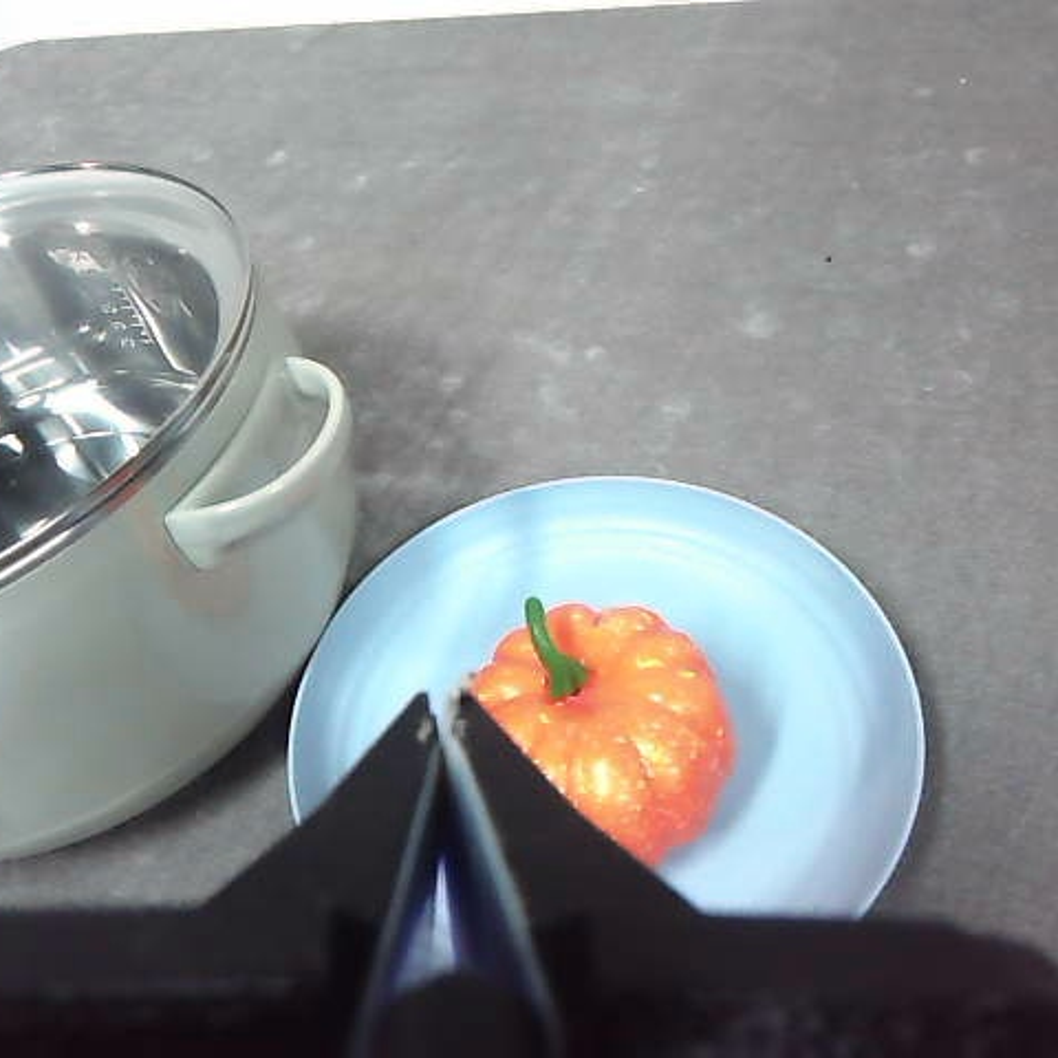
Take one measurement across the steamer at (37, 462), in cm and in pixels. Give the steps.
Physical size ≈ 25.6 cm
Endpoints: (37, 170), (37, 854)
Size in the image = 854 − 170 = 684 px
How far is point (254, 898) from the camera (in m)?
0.08
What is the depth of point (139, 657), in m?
0.29
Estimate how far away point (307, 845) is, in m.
0.09
